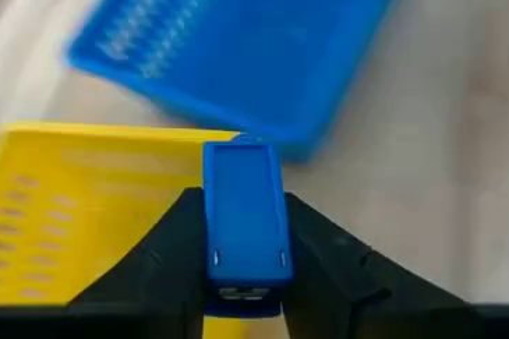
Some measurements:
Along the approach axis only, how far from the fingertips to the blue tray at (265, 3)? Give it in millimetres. 151 millimetres
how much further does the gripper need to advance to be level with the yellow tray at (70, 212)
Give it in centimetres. 8.4 centimetres
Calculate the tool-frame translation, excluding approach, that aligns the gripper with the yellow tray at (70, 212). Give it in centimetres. Left by 6.9 centimetres / down by 4.9 centimetres
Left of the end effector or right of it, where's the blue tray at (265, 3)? Right
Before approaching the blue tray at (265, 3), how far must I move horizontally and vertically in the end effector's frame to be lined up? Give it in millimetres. Right by 24 millimetres / up by 38 millimetres
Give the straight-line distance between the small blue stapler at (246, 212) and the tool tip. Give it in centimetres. 2.2 centimetres
